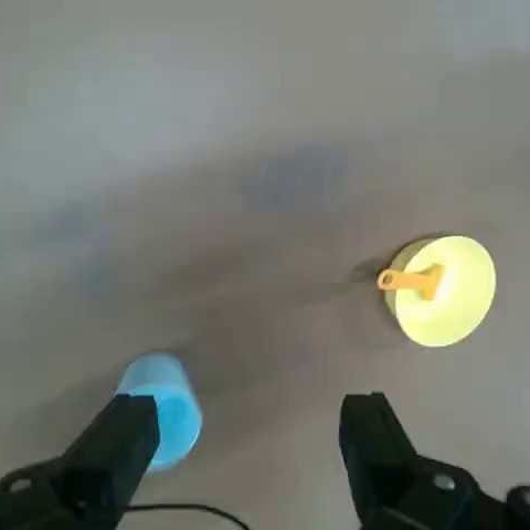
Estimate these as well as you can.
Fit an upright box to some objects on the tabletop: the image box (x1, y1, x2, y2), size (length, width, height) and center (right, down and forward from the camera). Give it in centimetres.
- blue plastic cup: [116, 352, 202, 473], [7.6, 5.7, 7.7], [-9.1, 12.1, 38.9] cm
- yellow bowl: [385, 236, 496, 347], [11.9, 11.7, 4.3], [17.8, 2.5, 45.0] cm

